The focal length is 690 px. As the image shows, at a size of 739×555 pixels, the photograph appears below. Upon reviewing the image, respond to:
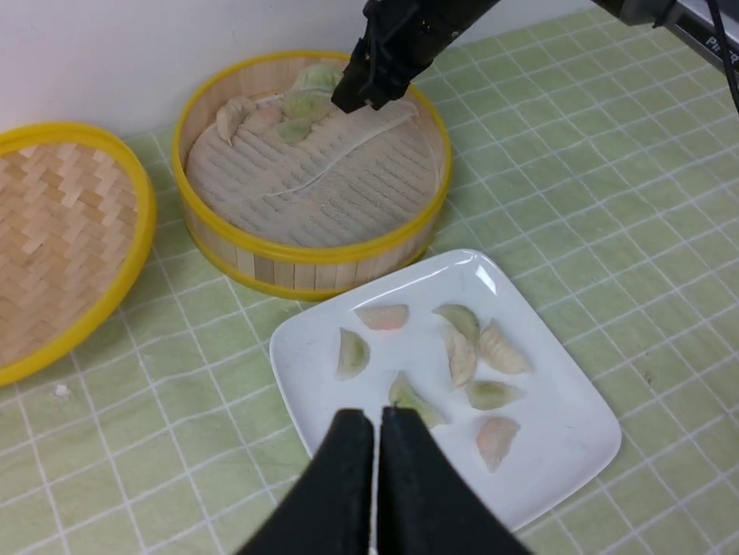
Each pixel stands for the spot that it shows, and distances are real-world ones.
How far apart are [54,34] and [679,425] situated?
2.062 feet

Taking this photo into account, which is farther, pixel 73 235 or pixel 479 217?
pixel 479 217

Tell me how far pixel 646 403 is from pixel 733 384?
0.286 ft

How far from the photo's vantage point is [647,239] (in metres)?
0.71

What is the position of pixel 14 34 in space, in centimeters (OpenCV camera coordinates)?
(-29.5, -20.2, 58.1)

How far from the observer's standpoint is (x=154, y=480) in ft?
1.73

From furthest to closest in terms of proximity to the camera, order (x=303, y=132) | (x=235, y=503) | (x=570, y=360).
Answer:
(x=303, y=132) > (x=570, y=360) > (x=235, y=503)

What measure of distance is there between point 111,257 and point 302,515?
520 mm

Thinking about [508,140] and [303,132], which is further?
[508,140]

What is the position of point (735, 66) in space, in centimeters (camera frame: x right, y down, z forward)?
(23.1, -13.3, 44.5)

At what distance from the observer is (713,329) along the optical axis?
0.65m

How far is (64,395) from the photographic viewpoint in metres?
0.56

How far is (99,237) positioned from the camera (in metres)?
0.58

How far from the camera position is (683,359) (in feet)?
2.07

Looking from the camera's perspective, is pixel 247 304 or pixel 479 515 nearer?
pixel 479 515

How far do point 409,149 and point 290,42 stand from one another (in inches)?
6.71

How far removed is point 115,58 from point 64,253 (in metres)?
0.19

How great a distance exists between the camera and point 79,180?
2.039ft

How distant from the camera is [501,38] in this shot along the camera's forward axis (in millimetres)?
868

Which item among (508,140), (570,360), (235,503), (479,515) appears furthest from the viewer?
(508,140)

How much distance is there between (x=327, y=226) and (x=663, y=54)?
1.711ft

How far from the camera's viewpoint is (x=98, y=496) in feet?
1.70

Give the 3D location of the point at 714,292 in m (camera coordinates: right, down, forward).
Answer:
(0.333, 0.015, 0.677)
